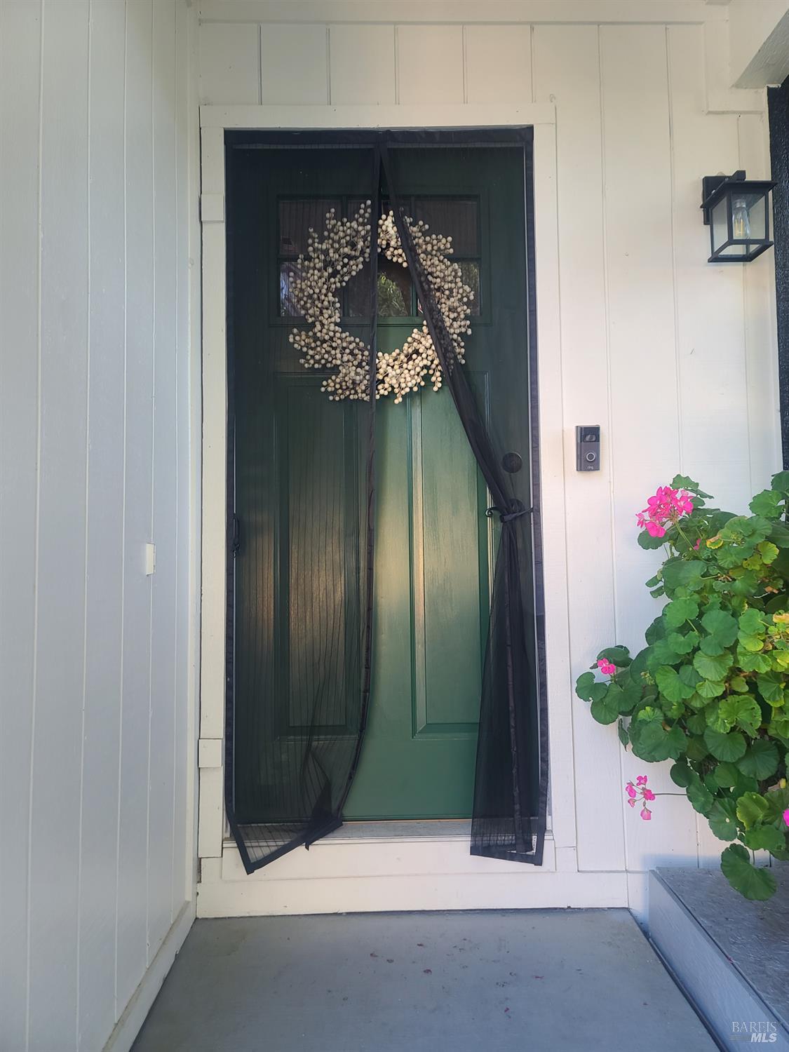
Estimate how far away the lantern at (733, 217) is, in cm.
212.8
